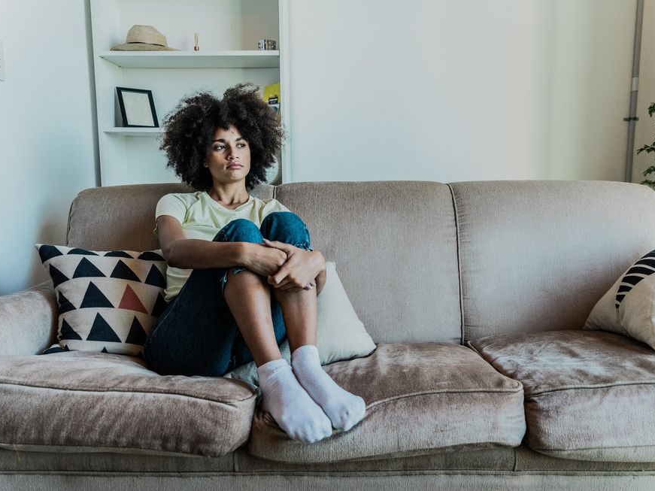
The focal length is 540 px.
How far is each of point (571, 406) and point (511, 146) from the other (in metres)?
1.76

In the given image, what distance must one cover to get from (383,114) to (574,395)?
1778mm

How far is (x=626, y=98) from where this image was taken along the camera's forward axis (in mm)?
2573

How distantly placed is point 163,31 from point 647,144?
7.73ft

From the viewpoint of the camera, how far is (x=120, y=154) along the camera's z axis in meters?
2.53

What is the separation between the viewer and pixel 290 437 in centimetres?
101

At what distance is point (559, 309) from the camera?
161 cm

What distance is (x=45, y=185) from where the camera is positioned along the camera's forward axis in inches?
78.5

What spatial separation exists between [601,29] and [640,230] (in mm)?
1350

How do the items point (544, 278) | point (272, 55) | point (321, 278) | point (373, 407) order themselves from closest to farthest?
point (373, 407) < point (321, 278) < point (544, 278) < point (272, 55)

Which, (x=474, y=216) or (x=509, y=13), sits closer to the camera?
(x=474, y=216)

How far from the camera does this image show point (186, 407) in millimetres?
1011

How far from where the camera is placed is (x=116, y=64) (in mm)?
2461

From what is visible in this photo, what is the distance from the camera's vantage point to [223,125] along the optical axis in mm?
1660

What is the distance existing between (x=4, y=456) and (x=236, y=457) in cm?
46

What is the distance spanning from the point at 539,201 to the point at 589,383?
73 centimetres

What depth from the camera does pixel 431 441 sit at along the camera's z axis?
105 centimetres

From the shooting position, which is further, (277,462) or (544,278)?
(544,278)

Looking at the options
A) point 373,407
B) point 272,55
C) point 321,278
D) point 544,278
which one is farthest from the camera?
point 272,55

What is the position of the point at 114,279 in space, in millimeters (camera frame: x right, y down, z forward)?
(-575, 91, 1462)

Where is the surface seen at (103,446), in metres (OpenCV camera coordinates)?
(-0.42, 0.38, 1.02)

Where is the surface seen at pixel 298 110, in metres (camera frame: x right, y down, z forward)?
(-0.14, -0.65, 2.59)

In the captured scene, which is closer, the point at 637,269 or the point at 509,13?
the point at 637,269
